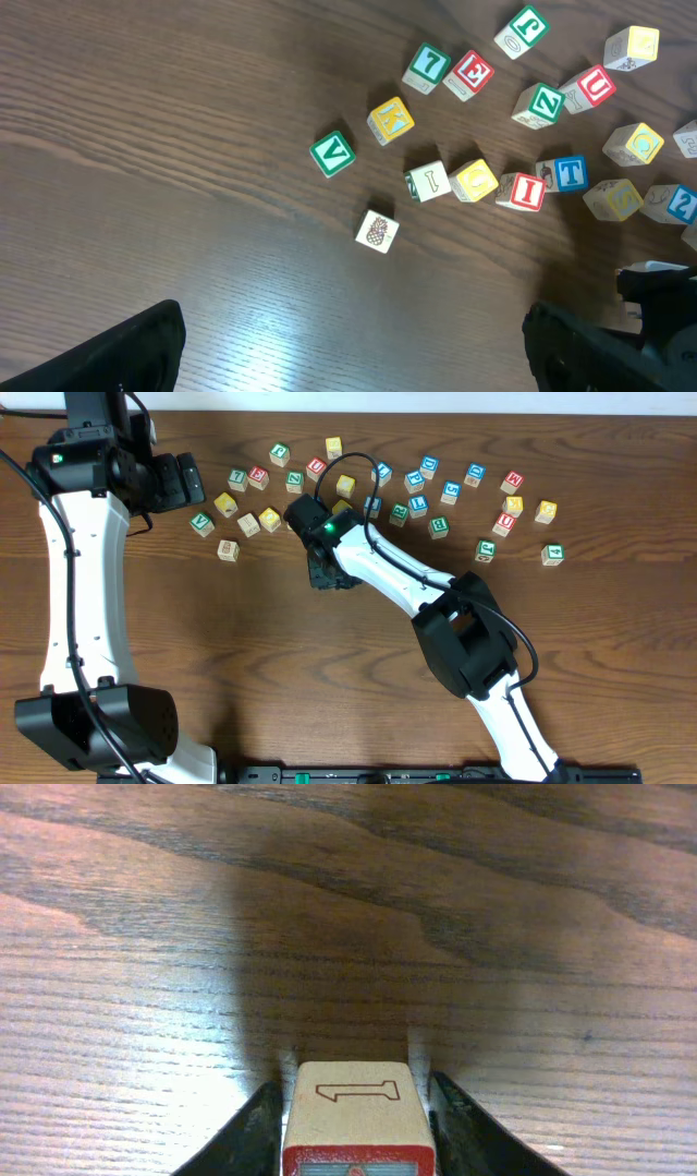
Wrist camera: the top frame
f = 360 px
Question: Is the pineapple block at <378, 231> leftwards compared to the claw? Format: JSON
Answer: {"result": false}

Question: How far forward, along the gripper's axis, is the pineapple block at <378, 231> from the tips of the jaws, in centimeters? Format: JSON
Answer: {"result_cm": 19.4}

